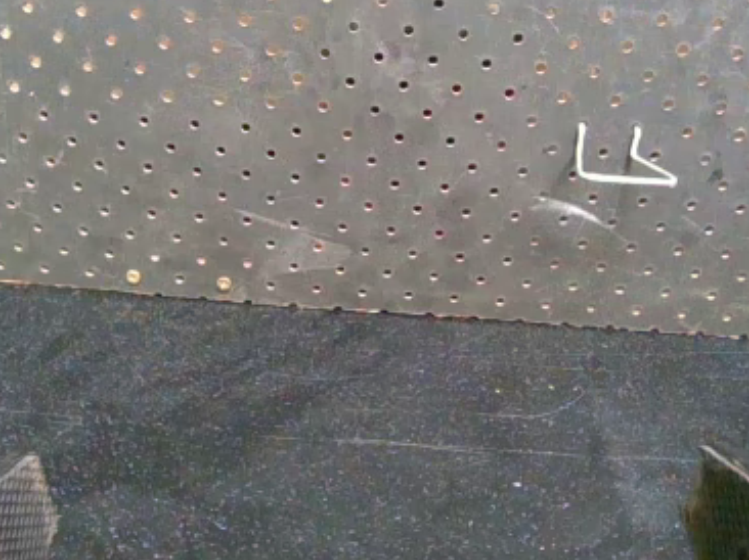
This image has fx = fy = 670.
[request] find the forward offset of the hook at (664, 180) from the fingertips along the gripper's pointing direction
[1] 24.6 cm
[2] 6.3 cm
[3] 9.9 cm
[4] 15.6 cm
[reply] 1
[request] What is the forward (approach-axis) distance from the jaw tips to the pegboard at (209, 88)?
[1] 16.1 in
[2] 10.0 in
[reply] 2
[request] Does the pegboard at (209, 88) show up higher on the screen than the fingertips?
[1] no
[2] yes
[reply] 2
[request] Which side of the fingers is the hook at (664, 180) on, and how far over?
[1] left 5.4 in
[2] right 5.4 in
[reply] 2
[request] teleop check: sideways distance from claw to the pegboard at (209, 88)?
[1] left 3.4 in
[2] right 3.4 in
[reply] 1
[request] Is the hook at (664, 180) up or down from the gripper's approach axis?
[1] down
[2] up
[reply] 1
